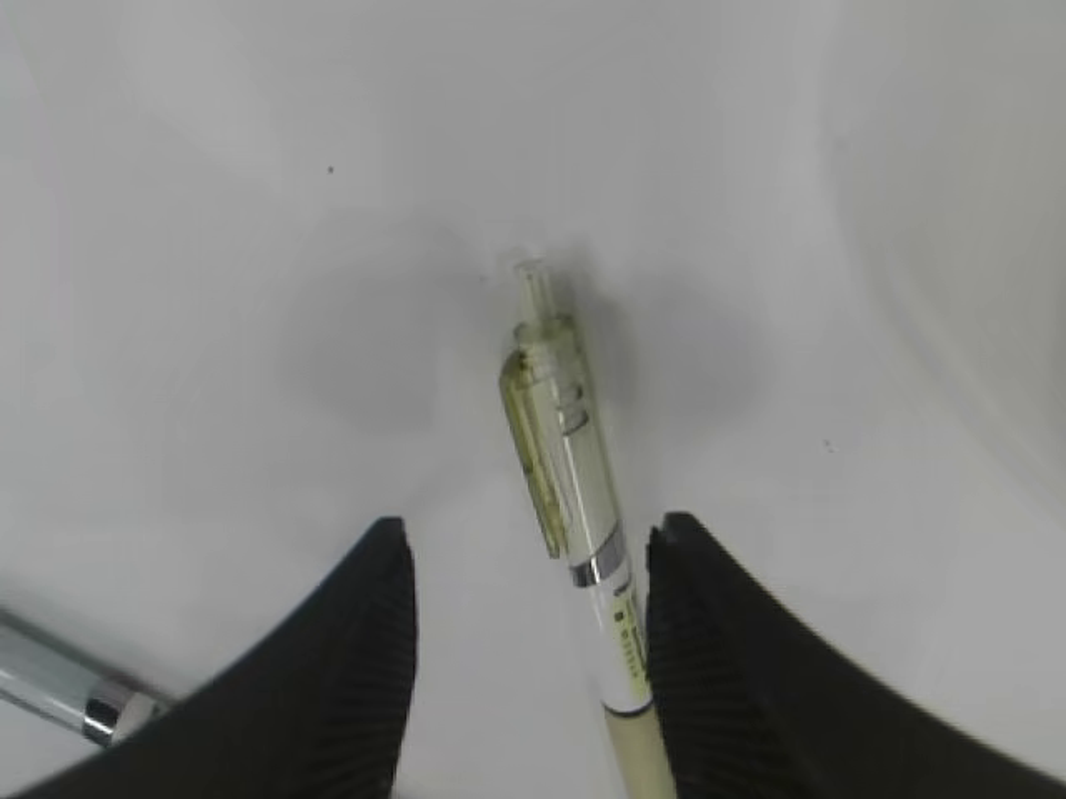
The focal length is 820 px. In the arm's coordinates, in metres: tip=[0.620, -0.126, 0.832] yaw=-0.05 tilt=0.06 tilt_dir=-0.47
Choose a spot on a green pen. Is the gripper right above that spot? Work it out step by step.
Green pen: at (570, 458)
Going straight down, the gripper lands at: (516, 440)
Gap right in the image ≈ 0.010 m
Gap up in the image ≈ -0.002 m
Image right, in the arm's axes = (cos(yaw), sin(yaw)) = (cos(-0.05), sin(-0.05)) = (0.999, -0.050)
Image up, in the arm's axes = (-sin(yaw), cos(yaw)) = (0.050, 0.999)
Move = gap right × image right + gap up × image up = 0.010 × (0.999, -0.050) + (-0.002) × (0.050, 0.999) = (0.010, -0.002) m
Target = tip + move = (0.620, -0.126) + (0.010, -0.002) = (0.630, -0.128) m
Length of the move = √(0.010² + (-0.002)²) = 0.010 m
Lined up (within 0.02 m)? 0.010 < 0.02, so yes
